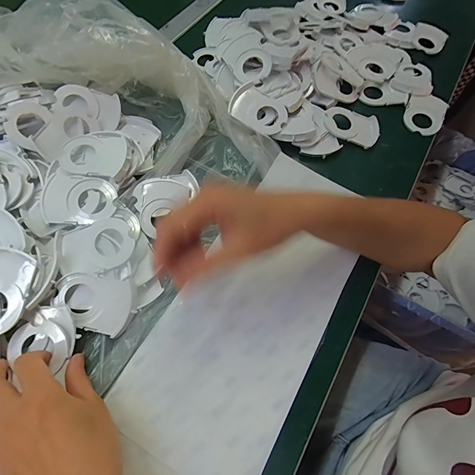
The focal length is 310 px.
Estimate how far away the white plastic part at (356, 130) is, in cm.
45.8
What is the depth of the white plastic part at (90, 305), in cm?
31.5
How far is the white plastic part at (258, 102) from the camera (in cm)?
43.2
